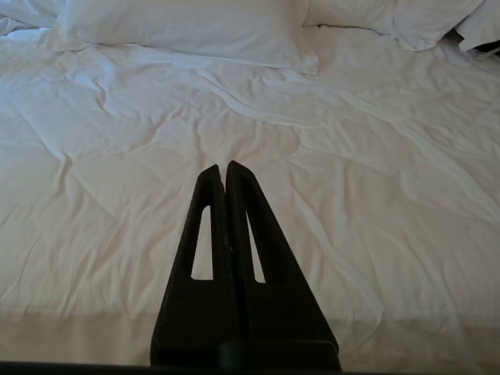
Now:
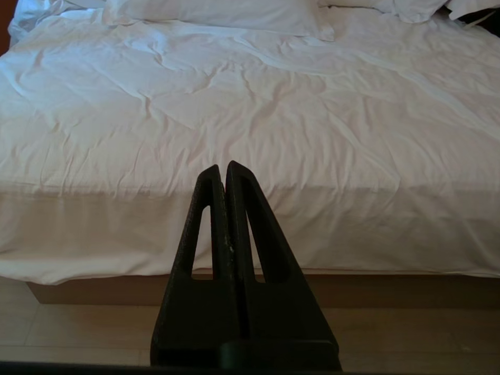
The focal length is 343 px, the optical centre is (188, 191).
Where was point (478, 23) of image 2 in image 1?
[495, 52]
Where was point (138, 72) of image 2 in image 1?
[69, 118]
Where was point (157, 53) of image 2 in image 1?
[102, 90]
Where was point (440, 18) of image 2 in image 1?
[449, 44]
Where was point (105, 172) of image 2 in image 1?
out of view
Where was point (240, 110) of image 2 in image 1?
[181, 183]
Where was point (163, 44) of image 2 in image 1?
[111, 77]
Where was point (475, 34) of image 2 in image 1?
[491, 68]
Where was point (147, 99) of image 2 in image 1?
[68, 161]
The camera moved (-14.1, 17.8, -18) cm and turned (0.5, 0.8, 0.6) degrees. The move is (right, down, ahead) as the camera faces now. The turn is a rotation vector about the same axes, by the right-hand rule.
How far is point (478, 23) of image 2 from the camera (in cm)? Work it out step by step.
Match in image 1: (495, 52)
Lens distortion: too large to triangulate
Estimated depth: about 113.5 cm
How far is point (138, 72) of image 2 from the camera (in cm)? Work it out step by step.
Match in image 1: (69, 118)
Lens distortion: small
Corrected for the turn = (69, 118) rotated by (-0.5, -0.8, -0.6) degrees = (63, 122)
Disparity in x = 63 - 138 = -75 px
Pixels from centre = 63 - 188 = -125 px
Depth = (focal length * move right - pixels from centre * move ahead) / disparity = (343 * (-14.1) - (-125) * (-18)) / (-75) = (-4836.3 - 2250) / (-75) = -7086.3 / (-75) = 94.5 cm
